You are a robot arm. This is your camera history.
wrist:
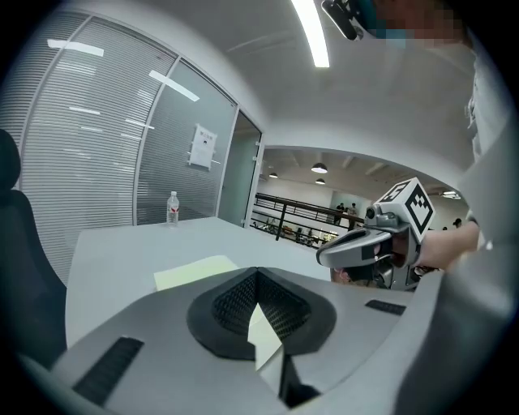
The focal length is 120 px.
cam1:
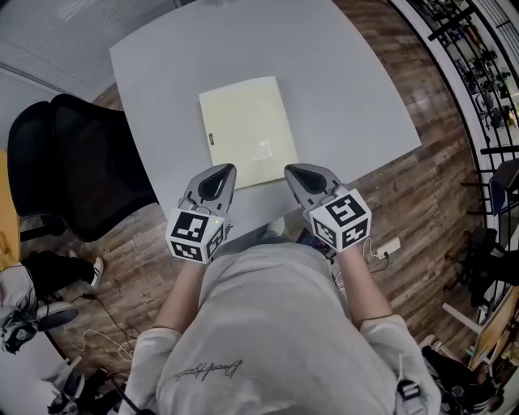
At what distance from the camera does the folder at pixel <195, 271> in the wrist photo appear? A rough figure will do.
The photo places the folder at pixel <195, 271> in the wrist photo at a depth of 0.3 m.

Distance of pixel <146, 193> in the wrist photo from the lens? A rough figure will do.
Measured from the camera, pixel <146, 193> in the wrist photo is 0.9 m away.

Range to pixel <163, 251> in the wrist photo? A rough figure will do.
The range from the camera to pixel <163, 251> in the wrist photo is 0.4 m.

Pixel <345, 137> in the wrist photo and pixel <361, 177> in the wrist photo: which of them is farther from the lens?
Measured from the camera, the farther of pixel <345, 137> in the wrist photo and pixel <361, 177> in the wrist photo is pixel <361, 177> in the wrist photo.

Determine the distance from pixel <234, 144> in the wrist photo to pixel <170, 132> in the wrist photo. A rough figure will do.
The estimated distance from pixel <170, 132> in the wrist photo to pixel <234, 144> in the wrist photo is 1.3 m.

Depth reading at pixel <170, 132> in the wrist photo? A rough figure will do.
The depth of pixel <170, 132> in the wrist photo is 0.9 m.

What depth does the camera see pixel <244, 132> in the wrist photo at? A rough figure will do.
From where the picture was taken, pixel <244, 132> in the wrist photo is about 2.1 m away.

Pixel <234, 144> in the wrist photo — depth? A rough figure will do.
Pixel <234, 144> in the wrist photo sits 2.1 m from the camera.

